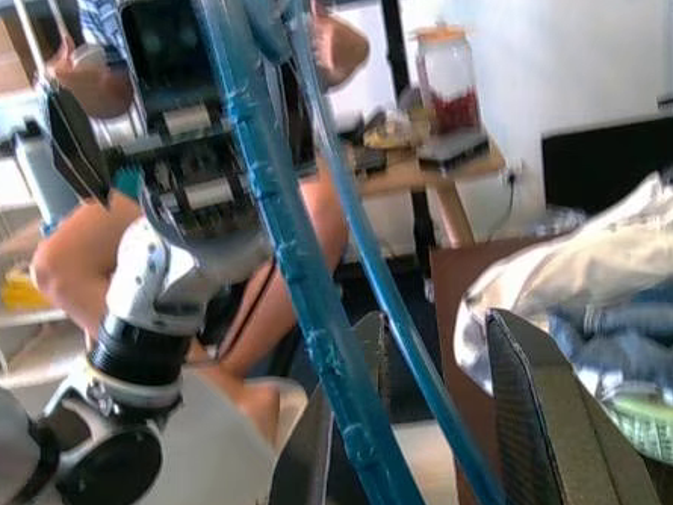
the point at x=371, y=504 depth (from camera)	0.069 metres
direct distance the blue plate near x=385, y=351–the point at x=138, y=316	No blue plate in this image
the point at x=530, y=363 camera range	0.083 metres
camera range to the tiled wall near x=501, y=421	Not in this picture
